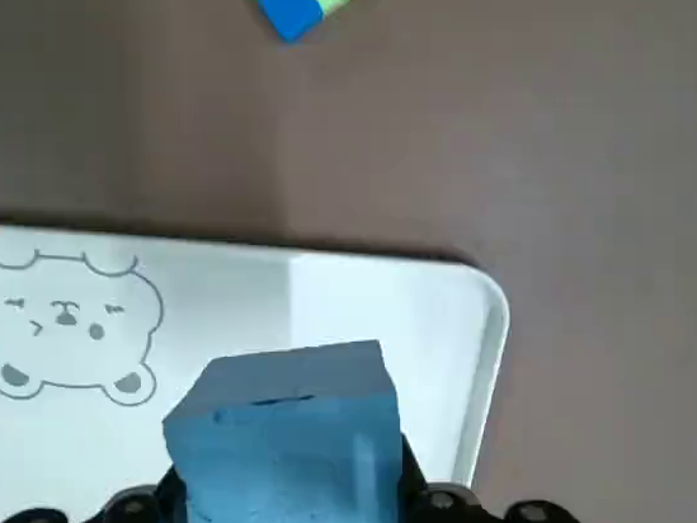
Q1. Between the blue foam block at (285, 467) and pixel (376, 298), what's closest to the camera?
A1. The blue foam block at (285, 467).

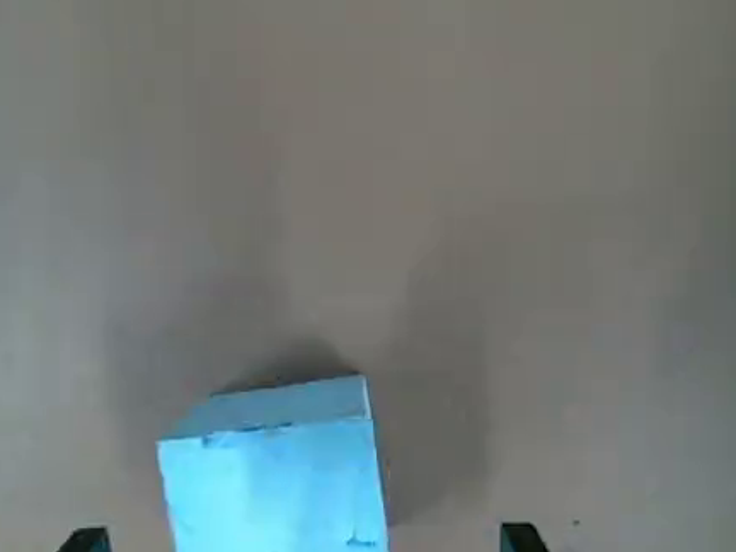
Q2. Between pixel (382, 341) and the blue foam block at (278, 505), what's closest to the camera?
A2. The blue foam block at (278, 505).

